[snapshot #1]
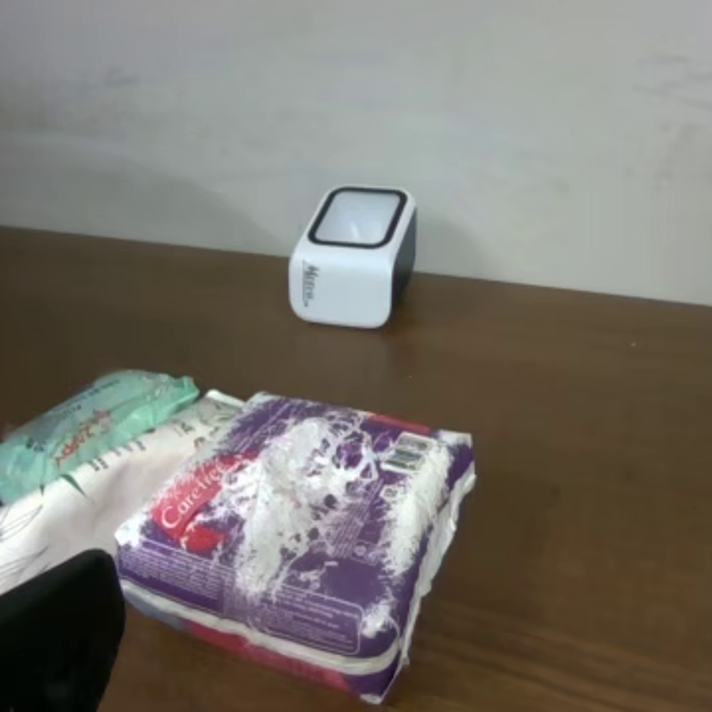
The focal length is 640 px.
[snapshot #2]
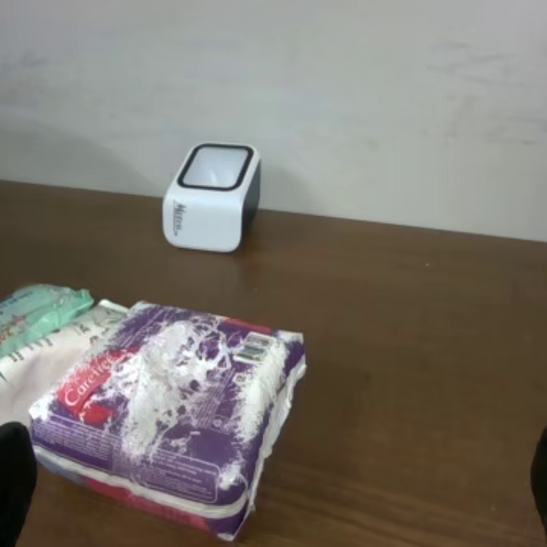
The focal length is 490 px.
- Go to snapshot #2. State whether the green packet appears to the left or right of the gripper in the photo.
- left
